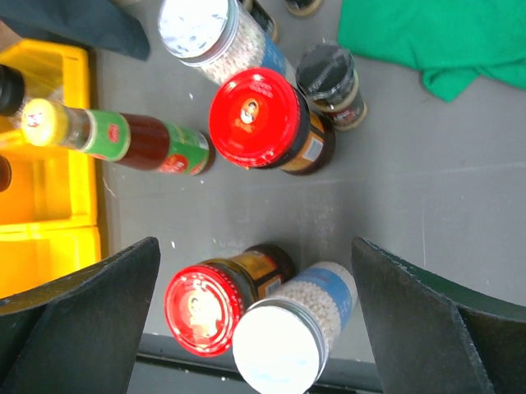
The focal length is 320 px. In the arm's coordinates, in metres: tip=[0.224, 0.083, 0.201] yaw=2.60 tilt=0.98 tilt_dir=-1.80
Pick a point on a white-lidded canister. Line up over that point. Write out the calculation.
White-lidded canister: at (283, 340)
Where the gripper would land: (336, 227)
Gap right in the picture ≈ -0.002 m
Gap up in the picture ≈ -0.061 m
Picture right, in the arm's axes = (cos(yaw), sin(yaw)) = (cos(2.60), sin(2.60)) = (-0.857, 0.516)
Picture up, in the arm's axes = (-sin(yaw), cos(yaw)) = (-0.516, -0.857)
Move = gap right × picture right + gap up × picture up = -0.002 × (-0.857, 0.516) + (-0.061) × (-0.516, -0.857) = (0.033, 0.051) m
New position = tip + move = (0.224, 0.083) + (0.033, 0.051) = (0.257, 0.134) m
Distance to move = √(0.033² + 0.051²) = 0.061 m
Lined up before the move (within 0.02 m)? 0.061 ≥ 0.02, so no
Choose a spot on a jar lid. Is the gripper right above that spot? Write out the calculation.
Jar lid: at (255, 112)
Where the gripper would land: (336, 227)
Gap right in the picture ≈ -0.026 m
Gap up in the picture ≈ 0.080 m
Picture right, in the arm's axes = (cos(yaw), sin(yaw)) = (cos(2.60), sin(2.60)) = (-0.857, 0.516)
Picture up, in the arm's axes = (-sin(yaw), cos(yaw)) = (-0.516, -0.857)
Move = gap right × picture right + gap up × picture up = -0.026 × (-0.857, 0.516) + 0.080 × (-0.516, -0.857) = (-0.019, -0.082) m
New position = tip + move = (0.224, 0.083) + (-0.019, -0.082) = (0.205, 0.001) m
Distance to move = √((-0.019)² + (-0.082)²) = 0.084 m
Lined up (within 0.02 m)? 0.084 ≥ 0.02, so no
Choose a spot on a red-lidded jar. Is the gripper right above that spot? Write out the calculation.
Red-lidded jar: at (209, 295)
Where the gripper would land: (336, 227)
Gap right in the picture ≈ -0.063 m
Gap up in the picture ≈ -0.043 m
Picture right, in the arm's axes = (cos(yaw), sin(yaw)) = (cos(2.60), sin(2.60)) = (-0.857, 0.516)
Picture up, in the arm's axes = (-sin(yaw), cos(yaw)) = (-0.516, -0.857)
Move = gap right × picture right + gap up × picture up = -0.063 × (-0.857, 0.516) + (-0.043) × (-0.516, -0.857) = (0.076, 0.004) m
New position = tip + move = (0.224, 0.083) + (0.076, 0.004) = (0.300, 0.087) m
Distance to move = √(0.076² + 0.004²) = 0.076 m
Lined up (within 0.02 m)? 0.076 ≥ 0.02, so no
